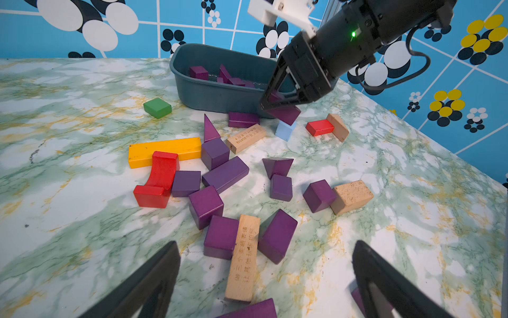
**Question:** Which side of the photo, top or bottom, should a crop start from so that the small purple brick at x=223, y=229 disappears before the yellow bar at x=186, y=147?
**Answer:** Bottom.

**Question:** After rotating the image 180 degrees, would the yellow bar be shown higher than the small purple brick at x=223, y=229?
**Answer:** No.

